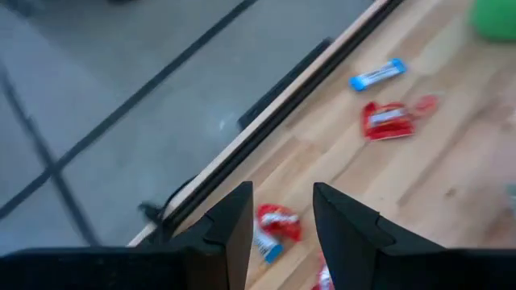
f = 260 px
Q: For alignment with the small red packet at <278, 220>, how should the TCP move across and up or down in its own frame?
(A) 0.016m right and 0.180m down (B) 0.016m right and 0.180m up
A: A
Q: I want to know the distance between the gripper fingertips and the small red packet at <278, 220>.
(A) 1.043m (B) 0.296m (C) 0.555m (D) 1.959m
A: B
